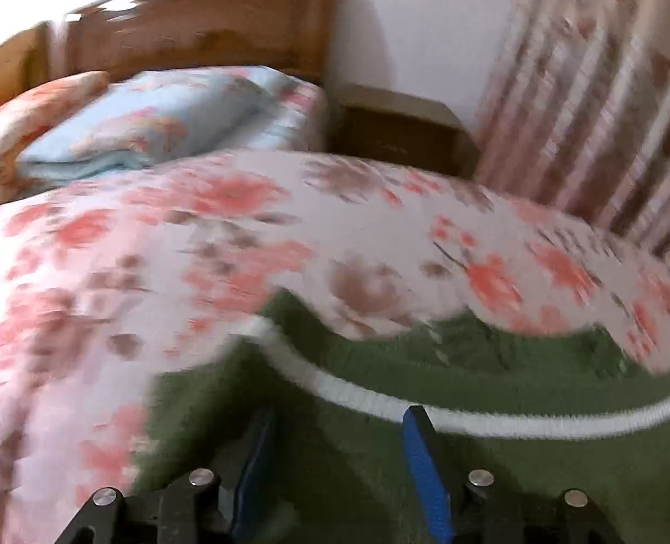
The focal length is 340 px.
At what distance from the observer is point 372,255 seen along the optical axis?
0.739ft

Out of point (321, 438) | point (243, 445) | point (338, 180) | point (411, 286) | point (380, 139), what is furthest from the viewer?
point (380, 139)

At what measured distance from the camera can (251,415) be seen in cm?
11.0

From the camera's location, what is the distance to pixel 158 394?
120mm

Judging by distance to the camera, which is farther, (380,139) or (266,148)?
(380,139)

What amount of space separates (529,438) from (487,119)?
1.36 meters

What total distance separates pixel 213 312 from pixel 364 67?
1523mm

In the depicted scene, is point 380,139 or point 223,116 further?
point 380,139

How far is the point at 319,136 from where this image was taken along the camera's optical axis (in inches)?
43.49

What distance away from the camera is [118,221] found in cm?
22.4

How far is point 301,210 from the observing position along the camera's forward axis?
25.2cm

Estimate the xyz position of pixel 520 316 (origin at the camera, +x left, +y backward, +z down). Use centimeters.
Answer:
(-12.7, -20.5, 2.7)

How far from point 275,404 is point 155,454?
0.05m

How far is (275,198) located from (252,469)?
217 millimetres

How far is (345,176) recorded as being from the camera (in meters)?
0.30

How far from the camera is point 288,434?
0.11m

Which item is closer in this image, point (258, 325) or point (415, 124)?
point (258, 325)

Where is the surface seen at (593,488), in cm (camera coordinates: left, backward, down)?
(-12.2, -9.6, 9.4)

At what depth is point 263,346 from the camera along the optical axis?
12.4cm

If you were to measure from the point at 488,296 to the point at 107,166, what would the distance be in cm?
69.7

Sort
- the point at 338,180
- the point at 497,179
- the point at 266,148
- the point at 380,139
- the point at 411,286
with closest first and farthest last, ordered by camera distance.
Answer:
the point at 411,286, the point at 338,180, the point at 266,148, the point at 497,179, the point at 380,139

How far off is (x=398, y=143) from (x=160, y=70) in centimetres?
115.1

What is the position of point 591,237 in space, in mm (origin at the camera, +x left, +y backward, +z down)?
(-300, -311, -54)
